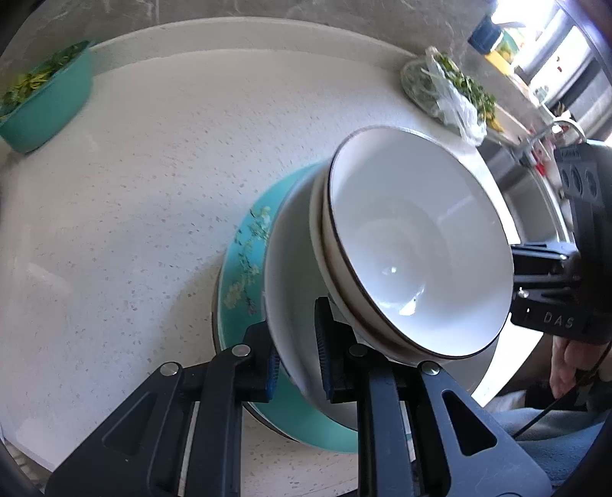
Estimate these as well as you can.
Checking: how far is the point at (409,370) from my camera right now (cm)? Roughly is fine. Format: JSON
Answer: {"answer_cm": 6}
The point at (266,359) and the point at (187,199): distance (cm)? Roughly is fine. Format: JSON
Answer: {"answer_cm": 15}
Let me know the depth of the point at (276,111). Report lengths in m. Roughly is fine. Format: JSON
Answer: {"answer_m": 0.24}
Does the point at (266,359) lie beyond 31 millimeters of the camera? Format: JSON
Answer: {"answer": true}
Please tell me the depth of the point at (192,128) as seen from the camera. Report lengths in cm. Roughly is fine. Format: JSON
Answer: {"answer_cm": 20}
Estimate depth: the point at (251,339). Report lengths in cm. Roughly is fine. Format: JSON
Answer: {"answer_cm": 8}
